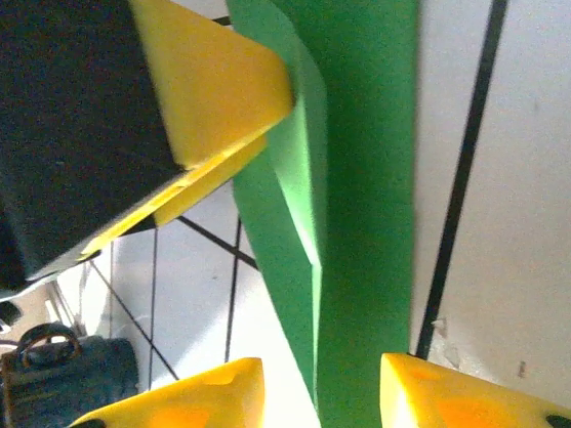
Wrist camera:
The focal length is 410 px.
**Question:** Along the approach axis, how far is the paper at (363, 182) ahead of the jaws, in mm? Use a full sentence.
**Answer:** Looking down the gripper's axis, the fingertips are behind the paper at (363, 182) by 47 mm.

**Question:** lateral/vertical alignment correction for the paper at (363, 182)
In mm, please. Use a full sentence.
**Answer:** Centering the claw on the paper at (363, 182) means moving it 13 mm right and 30 mm up.

